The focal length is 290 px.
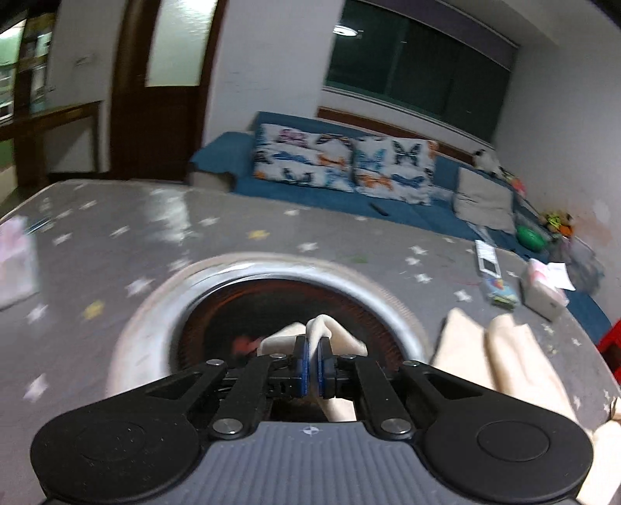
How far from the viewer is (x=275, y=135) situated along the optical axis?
167.4cm

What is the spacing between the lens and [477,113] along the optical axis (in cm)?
239.0

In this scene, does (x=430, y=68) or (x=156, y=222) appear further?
(x=430, y=68)

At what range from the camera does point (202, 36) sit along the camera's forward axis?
155.9 centimetres

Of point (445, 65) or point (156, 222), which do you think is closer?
point (156, 222)

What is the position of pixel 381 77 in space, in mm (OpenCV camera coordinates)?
(656, -1859, 2212)

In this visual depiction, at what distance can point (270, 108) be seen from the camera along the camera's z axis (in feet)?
5.777

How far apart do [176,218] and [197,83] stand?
208.2 centimetres

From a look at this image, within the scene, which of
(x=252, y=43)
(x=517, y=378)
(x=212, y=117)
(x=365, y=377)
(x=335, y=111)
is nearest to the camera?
(x=365, y=377)

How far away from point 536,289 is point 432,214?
1499 mm

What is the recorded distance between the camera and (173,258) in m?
0.326

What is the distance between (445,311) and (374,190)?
1.555 metres

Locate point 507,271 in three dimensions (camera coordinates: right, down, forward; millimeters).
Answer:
(416, -4, 511)

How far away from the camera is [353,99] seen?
2124 mm

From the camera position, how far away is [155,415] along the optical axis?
0.059 metres

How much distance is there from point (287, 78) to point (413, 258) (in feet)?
5.937

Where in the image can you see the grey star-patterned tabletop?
(217, 237)

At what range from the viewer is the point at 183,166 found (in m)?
2.022

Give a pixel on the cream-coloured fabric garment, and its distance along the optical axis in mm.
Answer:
[501, 357], 269 mm
